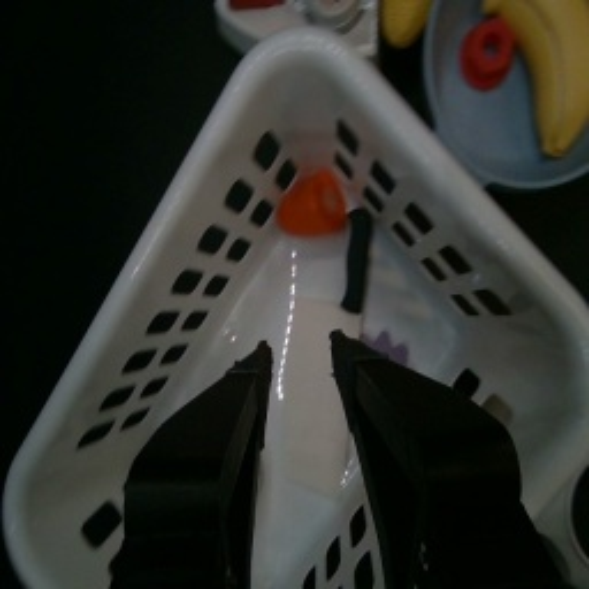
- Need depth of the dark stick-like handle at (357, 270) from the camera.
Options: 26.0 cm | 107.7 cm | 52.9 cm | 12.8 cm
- 26.0 cm
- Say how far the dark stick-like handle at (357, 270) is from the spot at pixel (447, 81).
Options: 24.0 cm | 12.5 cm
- 12.5 cm
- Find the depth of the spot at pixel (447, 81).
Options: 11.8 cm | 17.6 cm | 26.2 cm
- 26.2 cm
